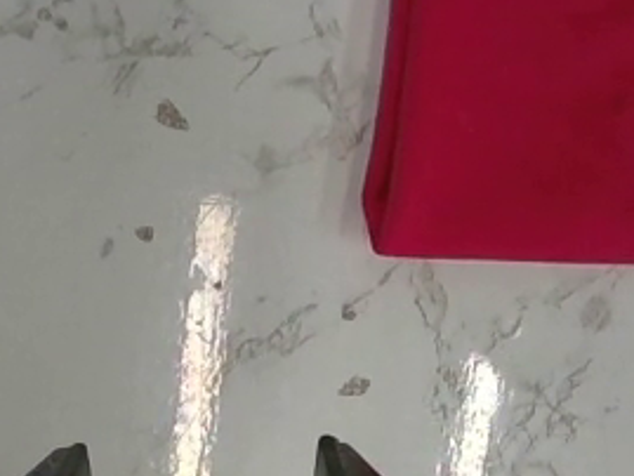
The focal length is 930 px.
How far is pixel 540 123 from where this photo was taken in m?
0.29

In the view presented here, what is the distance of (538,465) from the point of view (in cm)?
33.4

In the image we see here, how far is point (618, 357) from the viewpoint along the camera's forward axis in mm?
340

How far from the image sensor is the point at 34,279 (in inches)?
9.99

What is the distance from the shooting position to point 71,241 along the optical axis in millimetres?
256

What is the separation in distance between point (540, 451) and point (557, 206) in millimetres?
92

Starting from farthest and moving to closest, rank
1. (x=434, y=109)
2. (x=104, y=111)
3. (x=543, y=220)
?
(x=543, y=220)
(x=434, y=109)
(x=104, y=111)

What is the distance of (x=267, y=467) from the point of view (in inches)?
11.47

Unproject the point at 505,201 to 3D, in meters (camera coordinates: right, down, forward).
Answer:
(0.056, -0.010, 0.292)

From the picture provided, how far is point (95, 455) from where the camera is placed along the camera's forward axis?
268 millimetres

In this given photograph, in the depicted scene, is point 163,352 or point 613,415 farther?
point 613,415

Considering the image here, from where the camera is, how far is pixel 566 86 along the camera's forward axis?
297mm

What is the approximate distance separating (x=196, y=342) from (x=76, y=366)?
1.45 inches

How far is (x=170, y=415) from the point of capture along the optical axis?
10.85 inches

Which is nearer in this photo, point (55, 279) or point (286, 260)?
point (55, 279)

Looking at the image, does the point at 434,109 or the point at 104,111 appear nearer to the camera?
the point at 104,111

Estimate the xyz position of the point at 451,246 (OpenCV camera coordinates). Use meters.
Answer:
(0.040, 0.003, 0.287)

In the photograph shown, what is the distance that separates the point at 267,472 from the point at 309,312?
0.05 metres

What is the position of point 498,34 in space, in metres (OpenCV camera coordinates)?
(0.052, -0.058, 0.284)

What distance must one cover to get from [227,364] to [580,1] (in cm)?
15.1

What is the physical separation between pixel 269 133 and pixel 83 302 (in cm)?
7.3

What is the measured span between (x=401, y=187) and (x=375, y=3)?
0.06m

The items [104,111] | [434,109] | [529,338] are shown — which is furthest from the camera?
[529,338]
